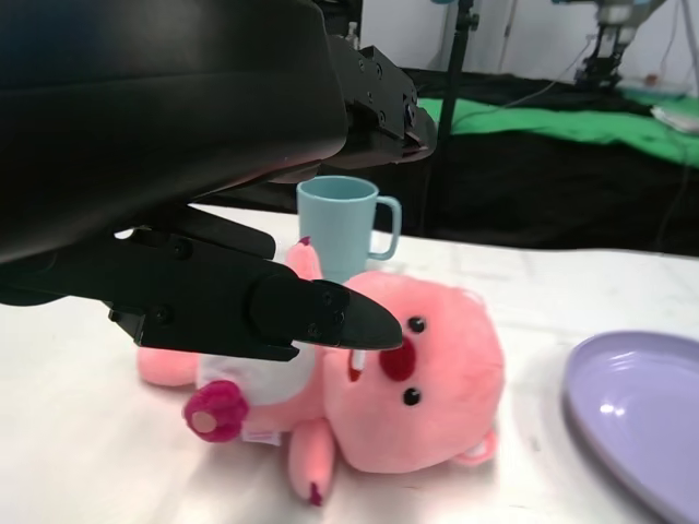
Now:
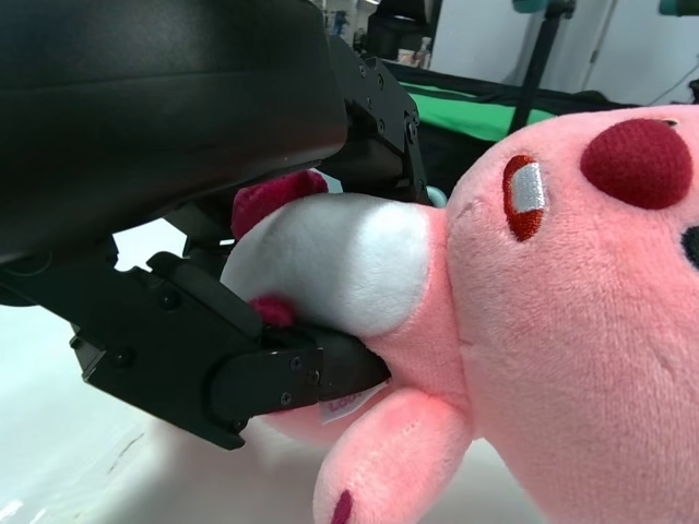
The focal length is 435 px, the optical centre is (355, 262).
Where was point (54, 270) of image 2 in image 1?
on the gripper
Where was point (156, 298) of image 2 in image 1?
on the gripper
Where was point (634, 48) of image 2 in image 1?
[538, 25]
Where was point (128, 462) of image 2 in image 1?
hidden
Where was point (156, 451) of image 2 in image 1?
hidden
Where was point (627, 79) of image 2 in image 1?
[536, 53]
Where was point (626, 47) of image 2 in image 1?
[532, 25]
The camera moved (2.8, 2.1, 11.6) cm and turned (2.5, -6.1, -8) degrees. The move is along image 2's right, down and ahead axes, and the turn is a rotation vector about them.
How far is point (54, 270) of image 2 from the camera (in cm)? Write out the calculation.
In image 1: it moves with the camera, so can't triangulate
Depth ≈ 6.9 cm
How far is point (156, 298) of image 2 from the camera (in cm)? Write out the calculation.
In image 1: it moves with the camera, so can't triangulate
Depth ≈ 8.0 cm
